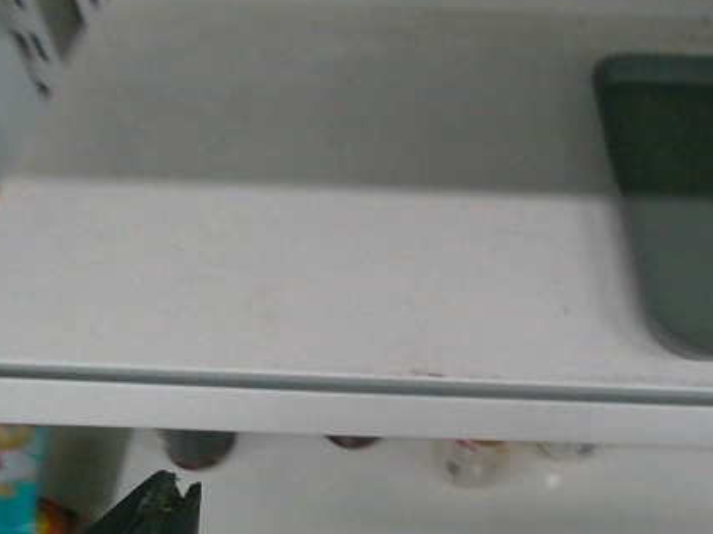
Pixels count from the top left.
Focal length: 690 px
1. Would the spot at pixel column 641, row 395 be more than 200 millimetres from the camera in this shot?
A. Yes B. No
A
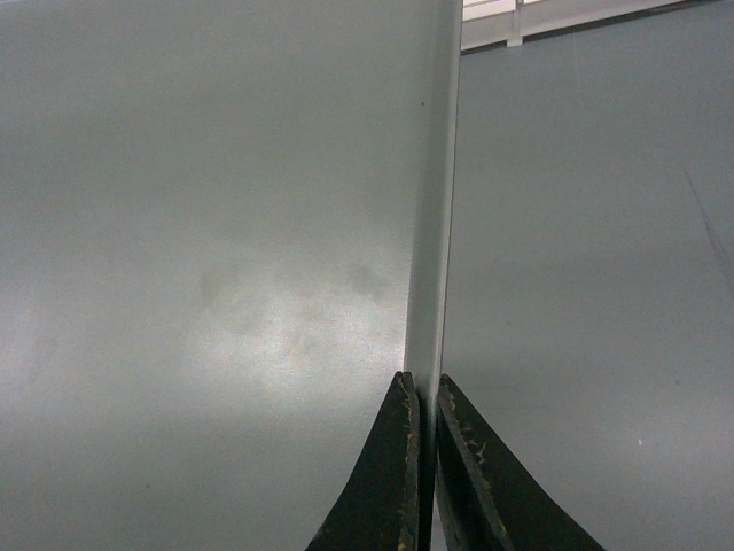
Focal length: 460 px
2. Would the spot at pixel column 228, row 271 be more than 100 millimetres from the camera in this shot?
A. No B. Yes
B
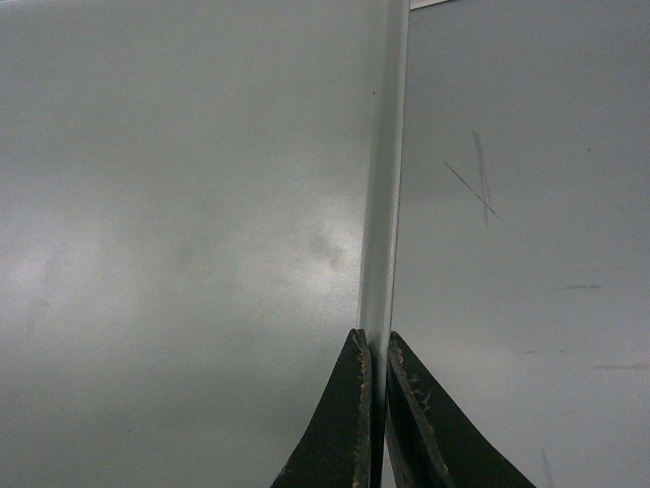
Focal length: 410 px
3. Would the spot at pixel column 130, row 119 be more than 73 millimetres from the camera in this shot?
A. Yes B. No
A
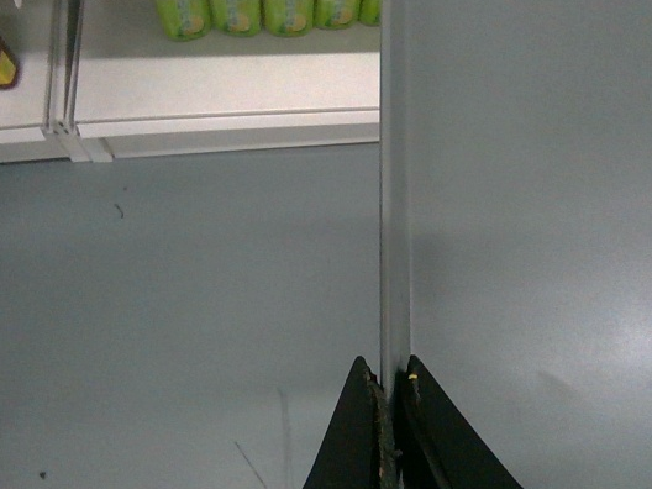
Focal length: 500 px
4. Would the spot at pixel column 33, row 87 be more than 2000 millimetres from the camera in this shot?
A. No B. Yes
A
